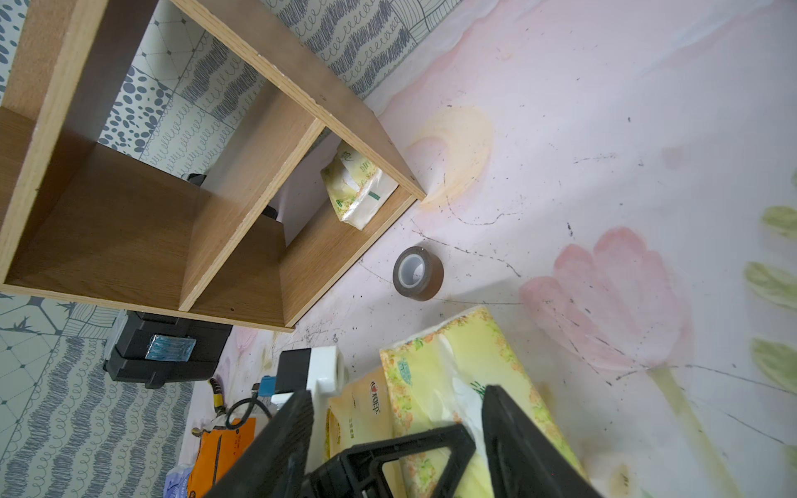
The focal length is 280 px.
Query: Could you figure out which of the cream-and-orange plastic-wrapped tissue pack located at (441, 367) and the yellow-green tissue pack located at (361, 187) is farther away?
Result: the yellow-green tissue pack
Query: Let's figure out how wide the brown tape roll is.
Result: 6.0 centimeters
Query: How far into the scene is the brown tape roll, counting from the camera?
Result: 32.1 centimeters
